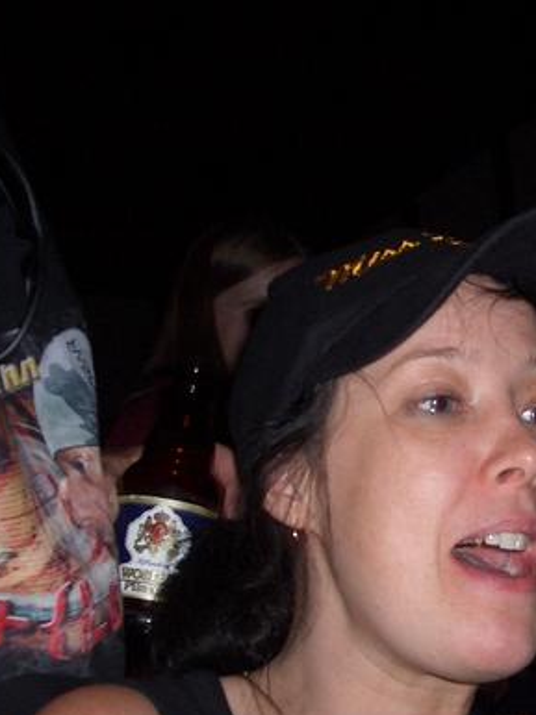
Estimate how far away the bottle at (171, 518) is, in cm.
76.0
